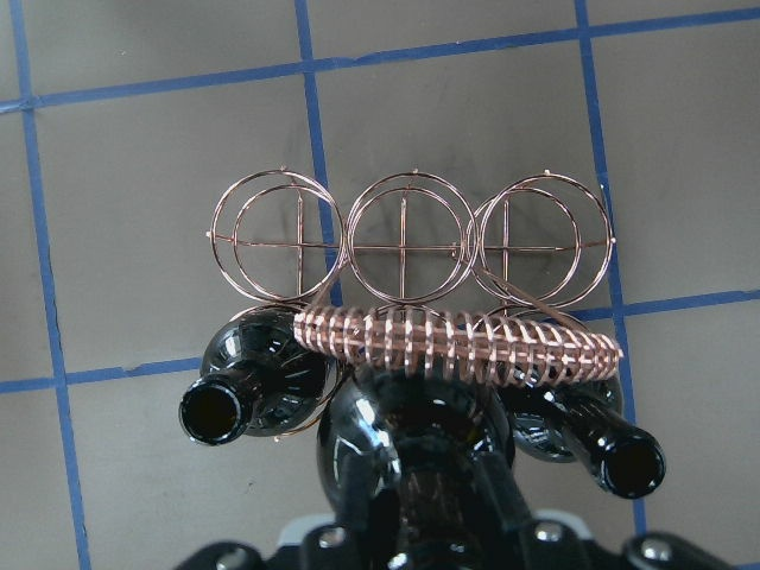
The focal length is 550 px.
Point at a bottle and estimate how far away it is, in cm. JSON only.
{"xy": [259, 386], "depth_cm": 23.9}
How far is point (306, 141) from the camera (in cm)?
46.4
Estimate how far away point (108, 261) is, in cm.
46.7
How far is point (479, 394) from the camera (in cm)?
19.1
